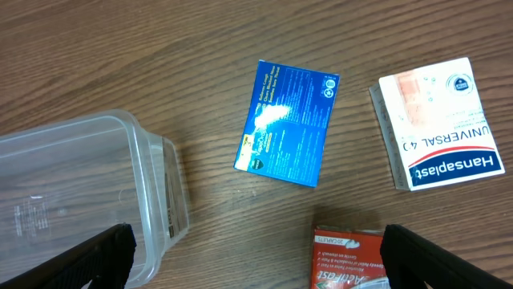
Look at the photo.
If air were blown at the white Hansaplast box located at [435, 128] from the photo's middle outward, which way would the white Hansaplast box located at [435, 128] be pushed, right or left? right
Does the left side of the frame lie nearer to the white Hansaplast box located at [435, 128] than the right side does? no
